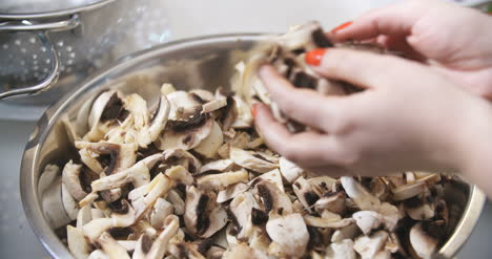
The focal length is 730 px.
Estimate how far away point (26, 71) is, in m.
0.598
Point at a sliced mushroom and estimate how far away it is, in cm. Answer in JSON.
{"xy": [115, 154], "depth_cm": 50.0}
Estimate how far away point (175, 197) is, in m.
0.484
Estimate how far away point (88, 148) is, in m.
0.504
